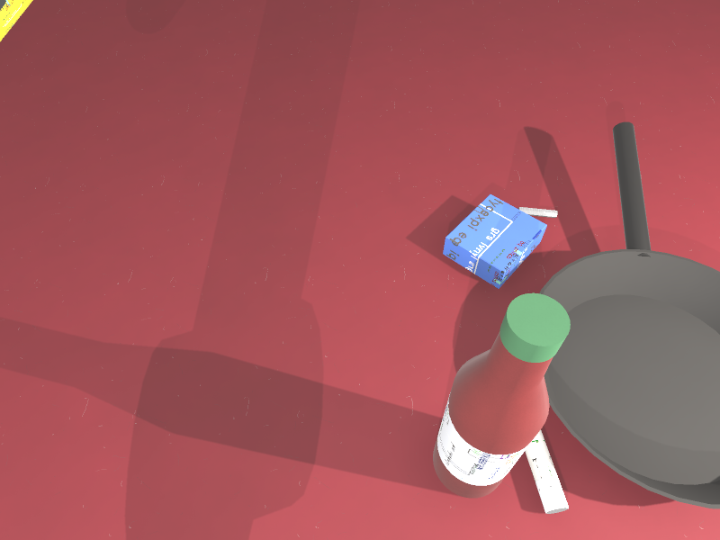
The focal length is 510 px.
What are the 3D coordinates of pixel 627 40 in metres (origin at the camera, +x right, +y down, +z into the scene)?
(0.432, -0.369, 0.816)

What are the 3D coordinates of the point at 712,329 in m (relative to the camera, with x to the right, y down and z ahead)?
(0.344, 0.058, 0.494)

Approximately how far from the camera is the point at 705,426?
0.438m

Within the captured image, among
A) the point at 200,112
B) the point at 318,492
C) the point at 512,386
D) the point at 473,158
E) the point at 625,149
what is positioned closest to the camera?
the point at 512,386

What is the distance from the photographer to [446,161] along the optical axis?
65.5cm

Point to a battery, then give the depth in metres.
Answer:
(545,476), 0.404 metres

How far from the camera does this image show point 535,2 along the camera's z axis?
2.951 ft

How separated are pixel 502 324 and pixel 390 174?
0.418m

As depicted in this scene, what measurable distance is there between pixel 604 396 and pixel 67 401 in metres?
0.493

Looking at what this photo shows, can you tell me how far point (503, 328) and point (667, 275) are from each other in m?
0.346

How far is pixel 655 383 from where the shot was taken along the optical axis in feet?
1.517

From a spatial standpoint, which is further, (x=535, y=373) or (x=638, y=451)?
(x=638, y=451)

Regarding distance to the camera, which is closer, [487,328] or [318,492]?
[318,492]

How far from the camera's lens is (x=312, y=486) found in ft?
1.380

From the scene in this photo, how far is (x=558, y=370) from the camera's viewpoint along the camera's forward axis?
1.551ft

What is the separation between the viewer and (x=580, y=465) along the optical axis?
0.425 metres

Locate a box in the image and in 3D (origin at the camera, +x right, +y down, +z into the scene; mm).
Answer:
(494, 240), at (142, -31, 535)

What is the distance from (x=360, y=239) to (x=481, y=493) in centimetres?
29.3

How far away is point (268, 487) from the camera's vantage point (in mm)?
421

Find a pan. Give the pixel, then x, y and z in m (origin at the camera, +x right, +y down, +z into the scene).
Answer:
[642,355], at (0.268, 0.081, 0.480)
